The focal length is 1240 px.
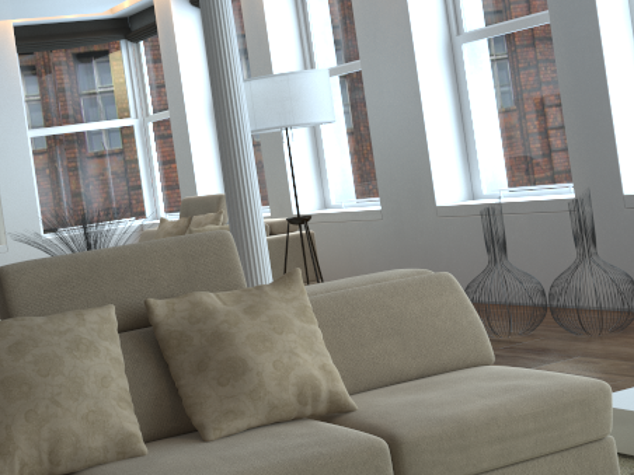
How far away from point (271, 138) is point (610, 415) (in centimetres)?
726

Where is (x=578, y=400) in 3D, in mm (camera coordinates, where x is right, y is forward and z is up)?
(738, 3684, -460)

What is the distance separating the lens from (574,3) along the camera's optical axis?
7422 mm

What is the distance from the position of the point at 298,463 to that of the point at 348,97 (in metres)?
7.23

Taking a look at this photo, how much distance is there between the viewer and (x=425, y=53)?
8865 mm

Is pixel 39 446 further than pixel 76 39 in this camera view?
No

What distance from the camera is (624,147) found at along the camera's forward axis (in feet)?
24.1

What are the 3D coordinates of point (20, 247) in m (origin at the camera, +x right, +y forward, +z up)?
(-3.11, 12.86, -0.11)

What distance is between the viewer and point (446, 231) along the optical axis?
8.83m

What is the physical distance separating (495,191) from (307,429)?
548 centimetres

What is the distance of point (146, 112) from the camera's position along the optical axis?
45.6 ft

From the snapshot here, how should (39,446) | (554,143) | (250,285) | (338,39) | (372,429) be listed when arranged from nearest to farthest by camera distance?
(39,446) < (372,429) < (250,285) < (554,143) < (338,39)

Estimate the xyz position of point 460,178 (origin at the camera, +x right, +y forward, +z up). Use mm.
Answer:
(1012, 9003, 424)

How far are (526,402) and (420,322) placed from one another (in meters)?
0.59

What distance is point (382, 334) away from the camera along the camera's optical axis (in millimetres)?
4030

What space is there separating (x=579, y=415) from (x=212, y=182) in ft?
29.1

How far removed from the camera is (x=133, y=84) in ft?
45.5

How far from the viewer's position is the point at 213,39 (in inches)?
245

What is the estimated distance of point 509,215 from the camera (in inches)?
324

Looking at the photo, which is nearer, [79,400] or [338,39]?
[79,400]

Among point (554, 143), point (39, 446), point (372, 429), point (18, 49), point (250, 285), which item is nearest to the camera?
point (39, 446)

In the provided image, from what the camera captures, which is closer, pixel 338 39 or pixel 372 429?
pixel 372 429

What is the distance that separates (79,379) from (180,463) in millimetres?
370
